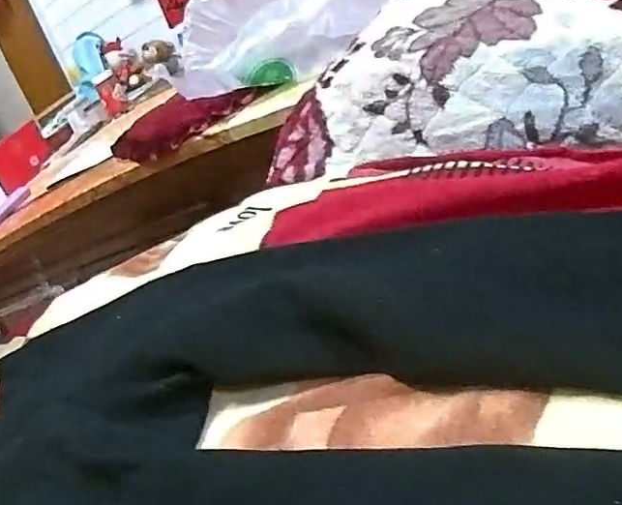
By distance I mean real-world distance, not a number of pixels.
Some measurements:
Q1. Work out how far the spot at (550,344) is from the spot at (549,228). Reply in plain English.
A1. Close to 3 inches.

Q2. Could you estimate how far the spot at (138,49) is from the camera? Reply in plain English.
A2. Around 99 inches.

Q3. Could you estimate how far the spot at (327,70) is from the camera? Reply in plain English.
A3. That's 26 inches.

